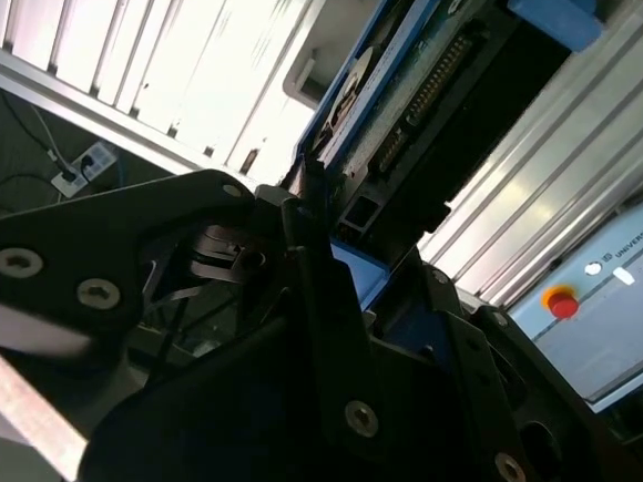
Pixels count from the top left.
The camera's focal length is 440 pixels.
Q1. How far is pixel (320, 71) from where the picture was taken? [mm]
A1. 394

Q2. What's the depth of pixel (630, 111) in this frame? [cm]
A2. 41.9

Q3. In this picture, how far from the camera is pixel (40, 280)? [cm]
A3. 6.5

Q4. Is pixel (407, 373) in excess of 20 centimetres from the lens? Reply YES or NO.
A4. NO

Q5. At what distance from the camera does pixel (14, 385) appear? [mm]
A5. 63

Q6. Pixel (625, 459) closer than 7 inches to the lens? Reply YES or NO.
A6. YES

